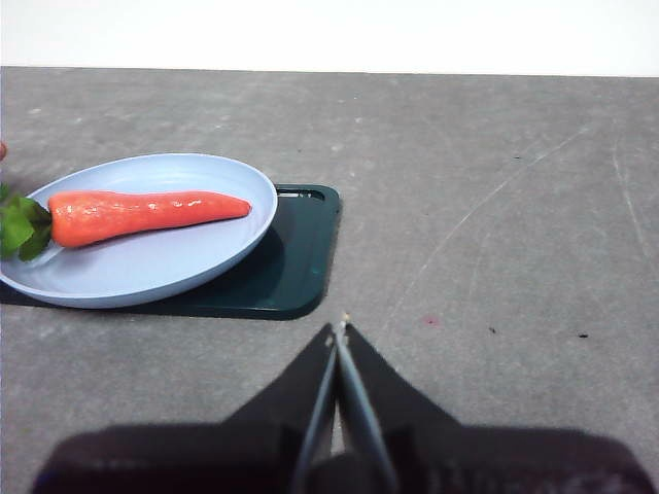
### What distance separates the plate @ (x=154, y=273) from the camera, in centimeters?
32.1 cm

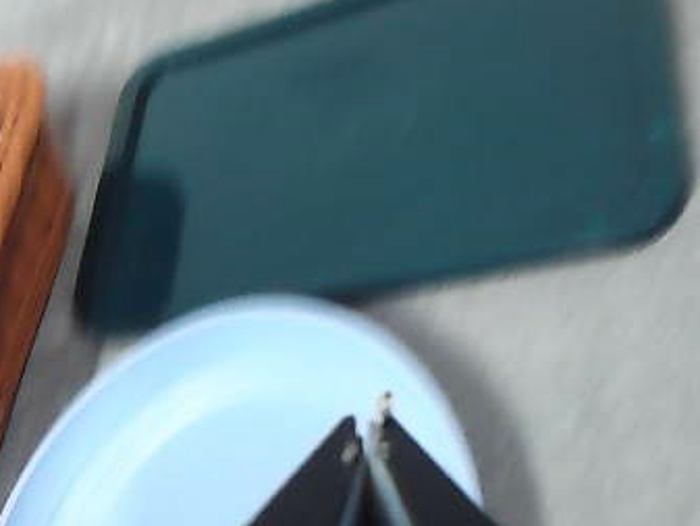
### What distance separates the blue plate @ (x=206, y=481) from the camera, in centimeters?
35.2 cm

